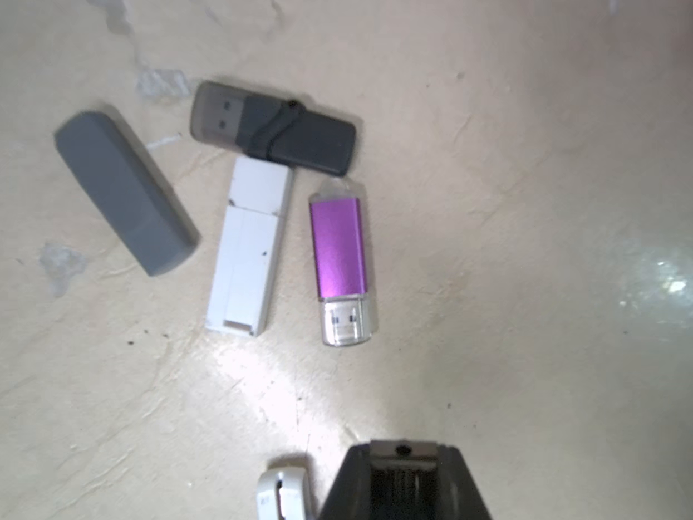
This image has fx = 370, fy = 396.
[request] i need the depth for the white-and-lilac drive at (x=283, y=509)
(Unit: centimetres) Answer in JSON.
[reply] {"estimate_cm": 13.8}
[request] Depth estimate for the spot at pixel (x=157, y=9), please. (Unit: centimetres) Answer in JSON.
[reply] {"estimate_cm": 14.3}
[request] Please report the distance between the lens and the spot at pixel (x=503, y=404). (Unit: centimetres) Answer in JSON.
[reply] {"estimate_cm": 13.3}
[request] So how far is the white-and-lilac drive at (x=283, y=509) from the spot at pixel (x=639, y=231)? (Unit: centimetres) Answer in JSON.
[reply] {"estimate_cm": 16.0}
